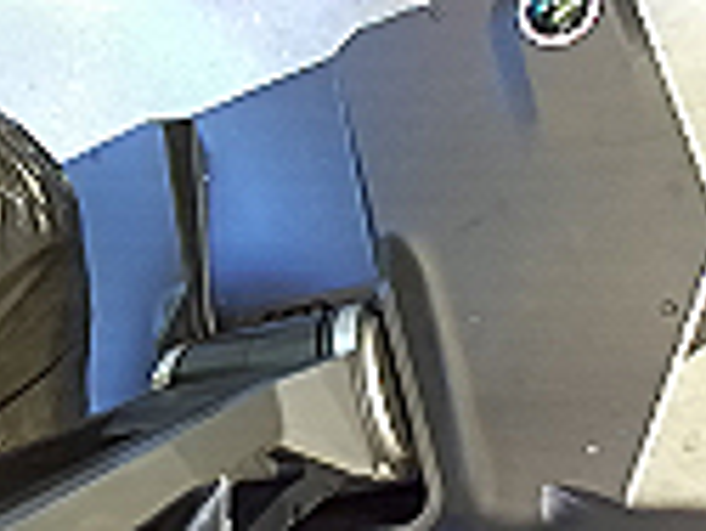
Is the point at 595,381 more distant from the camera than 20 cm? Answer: yes
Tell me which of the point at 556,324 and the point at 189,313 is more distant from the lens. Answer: the point at 189,313
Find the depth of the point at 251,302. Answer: roughly 47.6 cm
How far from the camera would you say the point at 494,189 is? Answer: roughly 43.5 cm
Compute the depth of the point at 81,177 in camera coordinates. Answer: roughly 53.4 cm
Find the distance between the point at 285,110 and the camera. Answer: roughly 51.6 cm
